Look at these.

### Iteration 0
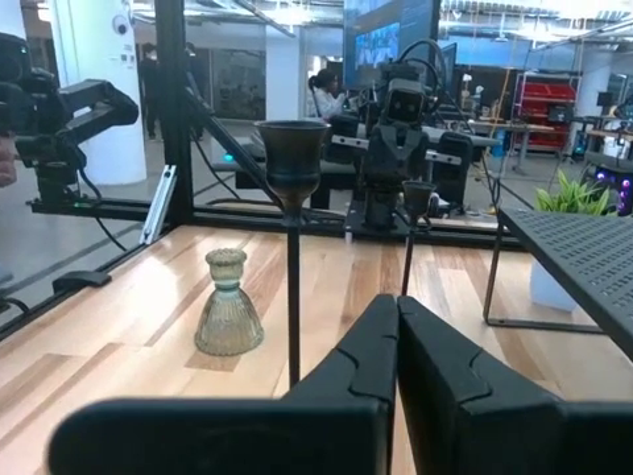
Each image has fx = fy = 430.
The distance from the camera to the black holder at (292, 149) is 18.2 cm.
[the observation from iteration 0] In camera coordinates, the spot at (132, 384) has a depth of 37.3 cm.

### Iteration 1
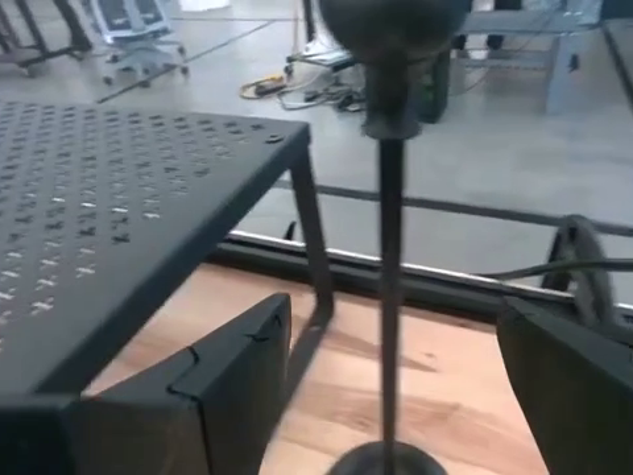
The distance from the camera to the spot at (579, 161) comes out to 204.3 cm.
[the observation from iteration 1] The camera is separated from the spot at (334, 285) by 31.7 cm.
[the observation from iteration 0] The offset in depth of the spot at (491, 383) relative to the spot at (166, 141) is -68.4 cm.

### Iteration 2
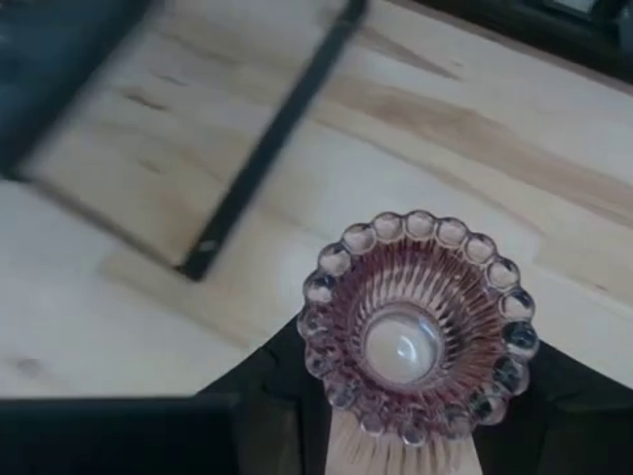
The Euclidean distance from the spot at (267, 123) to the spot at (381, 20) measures 10.7 cm.
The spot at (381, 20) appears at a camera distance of 28.2 cm.

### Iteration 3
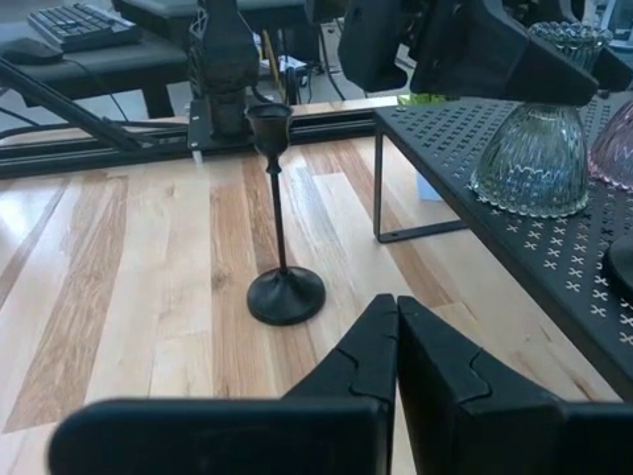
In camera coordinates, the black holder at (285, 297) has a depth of 36.7 cm.
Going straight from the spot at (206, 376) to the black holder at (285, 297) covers 8.8 cm.

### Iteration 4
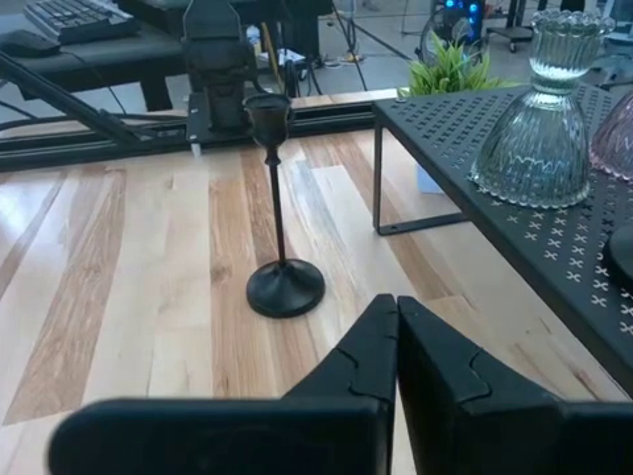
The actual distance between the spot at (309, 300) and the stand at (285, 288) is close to 2.3 cm.
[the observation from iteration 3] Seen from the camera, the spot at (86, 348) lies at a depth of 35.0 cm.
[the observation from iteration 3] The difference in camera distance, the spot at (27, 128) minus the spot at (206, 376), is 38.7 cm.
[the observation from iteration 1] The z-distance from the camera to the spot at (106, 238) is 15.3 cm.
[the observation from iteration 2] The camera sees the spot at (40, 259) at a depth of 24.1 cm.
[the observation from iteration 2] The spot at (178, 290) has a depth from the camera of 22.9 cm.
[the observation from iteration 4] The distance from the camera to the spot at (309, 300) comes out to 36.2 cm.
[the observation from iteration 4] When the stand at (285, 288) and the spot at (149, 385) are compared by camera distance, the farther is the stand at (285, 288).
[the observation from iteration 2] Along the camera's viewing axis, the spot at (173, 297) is 22.9 cm out.
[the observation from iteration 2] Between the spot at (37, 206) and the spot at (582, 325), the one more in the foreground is the spot at (582, 325).
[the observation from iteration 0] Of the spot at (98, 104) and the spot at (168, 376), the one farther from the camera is the spot at (98, 104).
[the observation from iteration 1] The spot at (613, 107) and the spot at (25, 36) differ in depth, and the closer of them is the spot at (613, 107).
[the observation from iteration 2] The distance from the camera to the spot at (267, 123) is 26.0 cm.
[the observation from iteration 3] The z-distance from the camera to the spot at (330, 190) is 53.7 cm.
